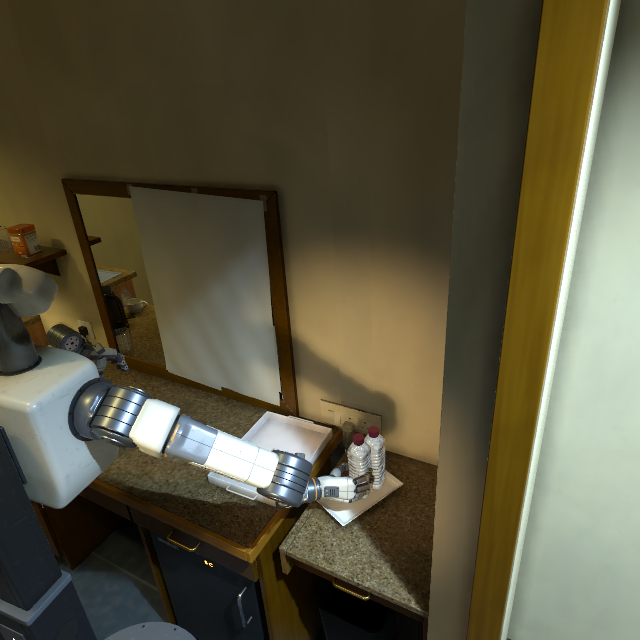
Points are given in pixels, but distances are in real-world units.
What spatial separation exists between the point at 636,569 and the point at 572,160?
133.7 cm

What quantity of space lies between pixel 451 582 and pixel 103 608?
1577mm

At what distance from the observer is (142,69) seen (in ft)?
4.79

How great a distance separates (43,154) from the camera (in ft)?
6.03

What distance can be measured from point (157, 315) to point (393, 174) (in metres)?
1.08

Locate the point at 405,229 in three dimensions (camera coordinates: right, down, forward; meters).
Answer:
(0.220, -0.233, 1.279)

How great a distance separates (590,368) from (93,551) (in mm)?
2158

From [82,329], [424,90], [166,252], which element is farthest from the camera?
[82,329]

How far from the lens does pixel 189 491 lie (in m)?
1.48

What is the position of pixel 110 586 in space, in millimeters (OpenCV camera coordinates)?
(-869, 1105, 2058)

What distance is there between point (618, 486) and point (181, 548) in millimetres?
1279

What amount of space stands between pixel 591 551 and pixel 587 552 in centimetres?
1.3

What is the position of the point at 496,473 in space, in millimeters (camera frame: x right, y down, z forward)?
(281, 244, 790)

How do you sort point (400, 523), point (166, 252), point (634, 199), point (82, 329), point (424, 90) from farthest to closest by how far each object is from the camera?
point (82, 329) > point (166, 252) > point (400, 523) > point (424, 90) > point (634, 199)

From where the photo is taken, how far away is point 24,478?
0.97 m

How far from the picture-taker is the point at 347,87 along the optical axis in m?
1.20

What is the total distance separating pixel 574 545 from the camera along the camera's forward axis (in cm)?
144.3

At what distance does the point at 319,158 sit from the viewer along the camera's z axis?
131.0 cm

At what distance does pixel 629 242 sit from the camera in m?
1.05

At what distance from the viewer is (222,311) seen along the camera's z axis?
169.6cm

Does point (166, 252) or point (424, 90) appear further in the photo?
point (166, 252)

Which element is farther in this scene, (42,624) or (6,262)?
(6,262)
